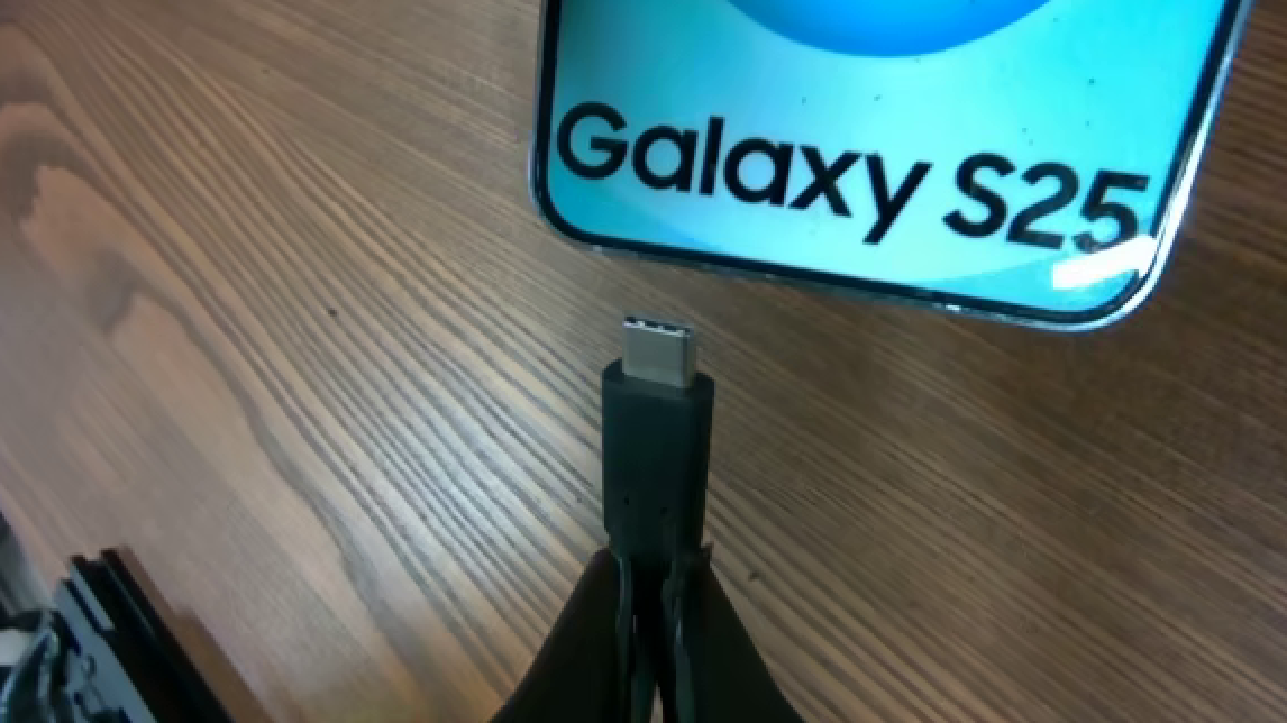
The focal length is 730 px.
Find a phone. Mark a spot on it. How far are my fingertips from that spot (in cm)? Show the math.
Where the fingertips would meet: at (649, 584), depth ≈ 9.5 cm
Phone: at (879, 104), depth ≈ 7.9 cm
Ahead = object depth - fingertip depth = 7.9 - 9.5 = -1.6 cm
Right of the fingertips ≈ 2.5 cm
Down from the fingertips ≈ -5.8 cm
Straight-line distance = √(ahead² + right² + down²) = √((-1.6)² + 2.5² + (-5.8)²) = 6.5 cm
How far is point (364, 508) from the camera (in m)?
0.285
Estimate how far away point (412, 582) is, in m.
0.272
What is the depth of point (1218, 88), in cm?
7.2
